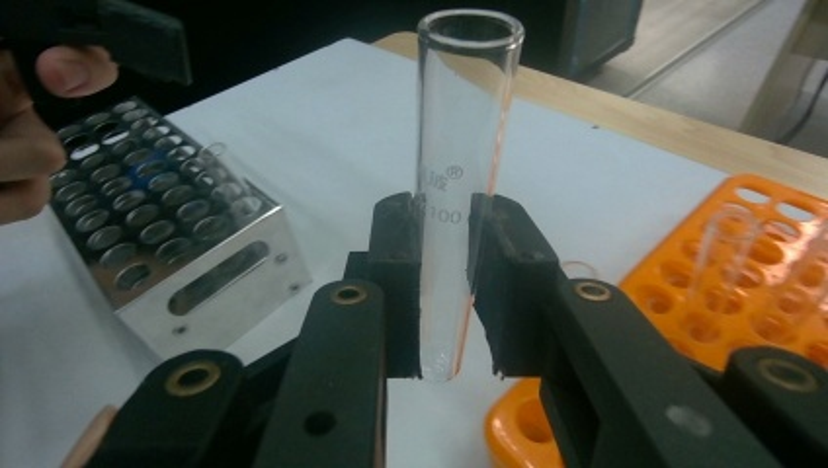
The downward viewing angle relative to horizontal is 45 deg.
